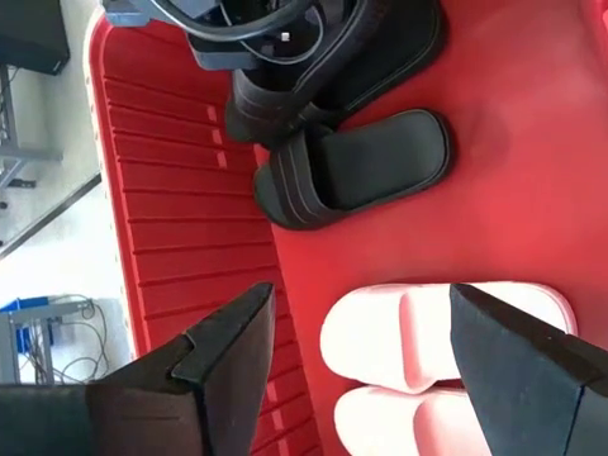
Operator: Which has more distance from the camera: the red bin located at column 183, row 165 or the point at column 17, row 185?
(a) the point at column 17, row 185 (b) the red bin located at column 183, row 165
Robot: (a) the point at column 17, row 185
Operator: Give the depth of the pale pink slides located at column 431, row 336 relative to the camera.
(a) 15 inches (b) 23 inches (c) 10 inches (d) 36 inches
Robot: (a) 15 inches
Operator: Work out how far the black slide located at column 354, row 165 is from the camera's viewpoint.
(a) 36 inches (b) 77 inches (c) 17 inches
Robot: (c) 17 inches
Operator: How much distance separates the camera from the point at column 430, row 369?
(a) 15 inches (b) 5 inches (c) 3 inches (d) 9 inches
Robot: (a) 15 inches
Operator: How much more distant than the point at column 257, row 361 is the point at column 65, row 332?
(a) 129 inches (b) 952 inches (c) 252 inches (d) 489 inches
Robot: (a) 129 inches
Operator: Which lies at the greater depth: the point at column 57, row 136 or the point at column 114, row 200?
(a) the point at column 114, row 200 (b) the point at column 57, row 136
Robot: (b) the point at column 57, row 136
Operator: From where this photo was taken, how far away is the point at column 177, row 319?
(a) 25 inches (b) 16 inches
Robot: (b) 16 inches
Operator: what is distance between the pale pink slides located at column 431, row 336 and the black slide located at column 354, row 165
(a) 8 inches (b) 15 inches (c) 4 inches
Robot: (a) 8 inches
